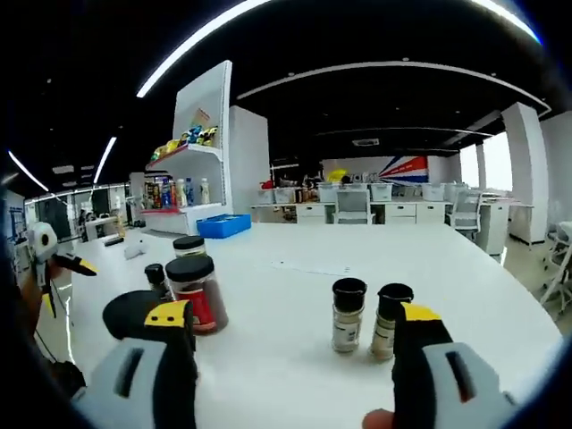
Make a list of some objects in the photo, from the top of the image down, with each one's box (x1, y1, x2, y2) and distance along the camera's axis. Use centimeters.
- white display shelf: [146, 144, 223, 172]; 102.5 cm
- clear plastic storage bin: [318, 182, 340, 203]; 238.2 cm
- clear plastic storage bin: [371, 183, 392, 202]; 212.8 cm
- clear plastic storage bin: [422, 183, 445, 201]; 193.2 cm
- clear plastic storage bin: [444, 183, 468, 203]; 173.4 cm
- clear plastic storage bin: [273, 188, 296, 204]; 276.7 cm
- white office chair: [334, 189, 374, 224]; 229.3 cm
- clear plastic storage bin: [257, 189, 274, 205]; 289.1 cm
- white drawer cabinet: [416, 203, 445, 223]; 189.3 cm
- white drawer cabinet: [296, 204, 326, 223]; 254.6 cm
- white drawer cabinet: [385, 204, 416, 219]; 208.1 cm
- blue plastic tray: [197, 214, 251, 239]; 89.9 cm
- spice jar with black lid: [172, 236, 206, 257]; 37.7 cm
- spice jar with black lid: [165, 256, 229, 335]; 23.0 cm
- spice jar with black lid: [332, 278, 366, 352]; 18.9 cm
- spice jar with black lid: [369, 283, 414, 361]; 17.1 cm

